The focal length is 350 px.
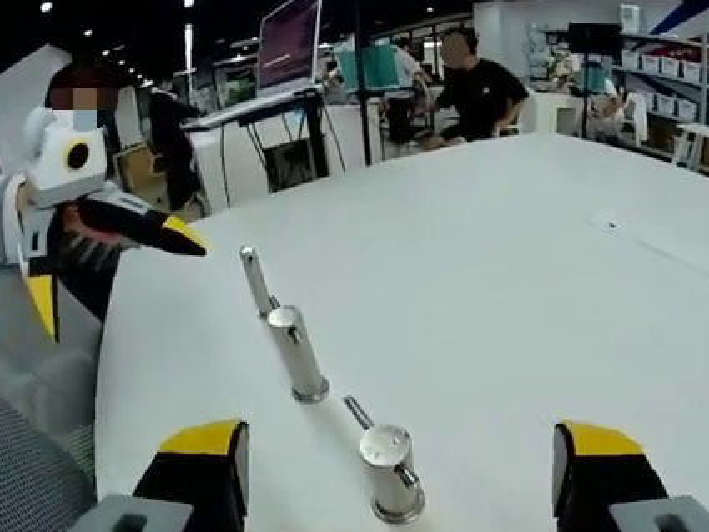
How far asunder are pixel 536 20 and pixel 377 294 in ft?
19.935

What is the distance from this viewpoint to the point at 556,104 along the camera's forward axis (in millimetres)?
2933

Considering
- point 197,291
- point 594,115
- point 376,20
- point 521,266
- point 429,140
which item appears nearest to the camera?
point 521,266

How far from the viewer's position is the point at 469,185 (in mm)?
535

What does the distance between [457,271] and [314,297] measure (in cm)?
13.7

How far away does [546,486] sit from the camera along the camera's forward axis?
13.6 centimetres

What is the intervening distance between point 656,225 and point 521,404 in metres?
0.378

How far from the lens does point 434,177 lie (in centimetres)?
59.6

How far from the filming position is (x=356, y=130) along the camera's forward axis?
2030 mm

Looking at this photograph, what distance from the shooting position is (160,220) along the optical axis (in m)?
0.281

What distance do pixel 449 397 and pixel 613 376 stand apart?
11.7 centimetres

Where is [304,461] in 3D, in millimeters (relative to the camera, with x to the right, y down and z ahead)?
(-30, 110, 178)

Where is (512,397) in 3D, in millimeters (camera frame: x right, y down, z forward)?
(97, 82, 192)

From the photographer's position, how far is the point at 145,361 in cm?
26.9

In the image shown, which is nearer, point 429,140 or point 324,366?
point 324,366

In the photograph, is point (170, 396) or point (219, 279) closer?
point (170, 396)

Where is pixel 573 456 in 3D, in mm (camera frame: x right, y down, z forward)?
(58, 52, 73)

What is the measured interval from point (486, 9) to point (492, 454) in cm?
636.0

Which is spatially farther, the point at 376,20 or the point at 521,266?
the point at 376,20

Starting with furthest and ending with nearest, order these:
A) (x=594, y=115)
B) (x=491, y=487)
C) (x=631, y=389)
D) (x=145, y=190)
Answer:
(x=145, y=190) → (x=594, y=115) → (x=631, y=389) → (x=491, y=487)

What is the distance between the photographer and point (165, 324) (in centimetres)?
31.4

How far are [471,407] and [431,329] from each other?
7.8 cm

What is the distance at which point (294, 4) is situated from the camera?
0.644 metres
